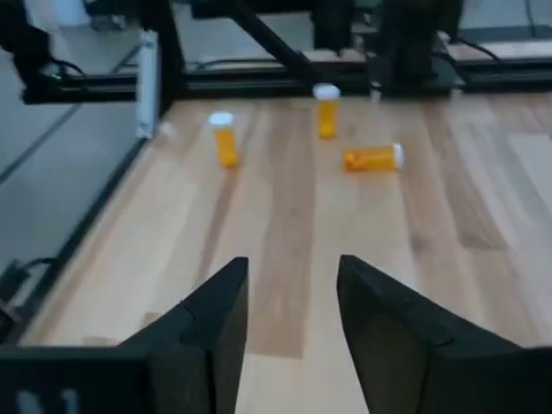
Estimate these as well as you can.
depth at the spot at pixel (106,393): 35 millimeters
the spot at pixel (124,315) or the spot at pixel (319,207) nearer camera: The spot at pixel (124,315)
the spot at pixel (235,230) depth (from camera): 375 millimeters
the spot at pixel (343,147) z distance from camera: 467 millimeters
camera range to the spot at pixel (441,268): 323 millimeters
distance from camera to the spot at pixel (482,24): 2832 millimeters
